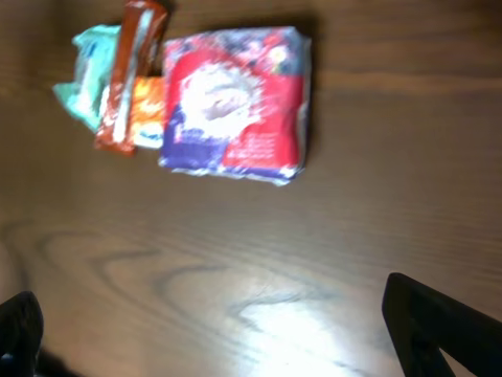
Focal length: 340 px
The end effector reaches the packet near <236, 69> with its fingertips after moving 2.7 cm to the right, 4.3 cm up and 22.1 cm forward.
